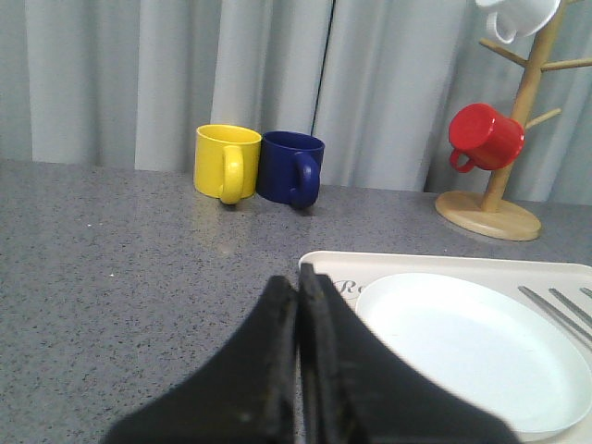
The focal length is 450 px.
Q: Along the viewing direction, how far away is the point at (x=197, y=214)? [metres] Leave out the unit.
A: 0.558
Q: If you measured from the camera, would the point at (x=559, y=18) or the point at (x=429, y=75) be closer?
A: point at (x=559, y=18)
Q: From where this photo was taken, how far away is the point at (x=404, y=63)? [metres] Leave out the unit.
A: 0.666
Q: Need the camera-distance difference: the point at (x=26, y=234) minus the point at (x=3, y=300). [metres] Leave out the unit.
A: 0.096
